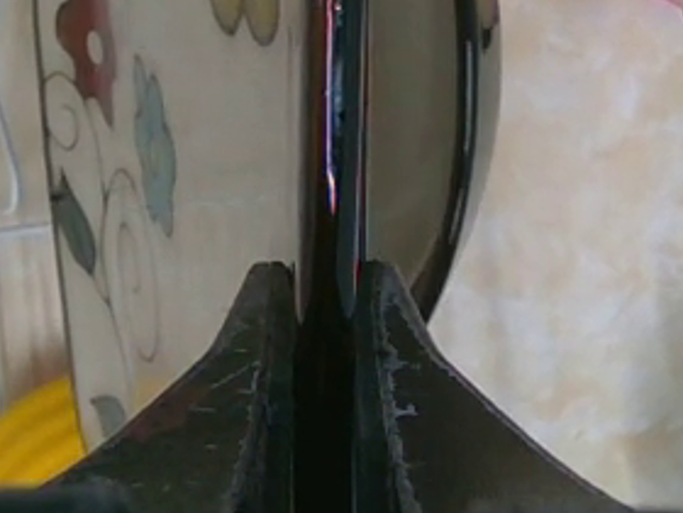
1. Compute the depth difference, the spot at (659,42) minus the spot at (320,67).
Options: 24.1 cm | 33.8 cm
33.8 cm
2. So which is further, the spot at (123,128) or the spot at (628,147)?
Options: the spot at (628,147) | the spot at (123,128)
the spot at (628,147)
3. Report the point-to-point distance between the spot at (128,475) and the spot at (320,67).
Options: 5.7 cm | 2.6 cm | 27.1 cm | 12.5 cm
5.7 cm
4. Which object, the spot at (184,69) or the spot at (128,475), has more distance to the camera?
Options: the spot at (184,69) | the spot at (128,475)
the spot at (184,69)
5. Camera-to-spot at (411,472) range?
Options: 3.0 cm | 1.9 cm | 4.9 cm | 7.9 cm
7.9 cm
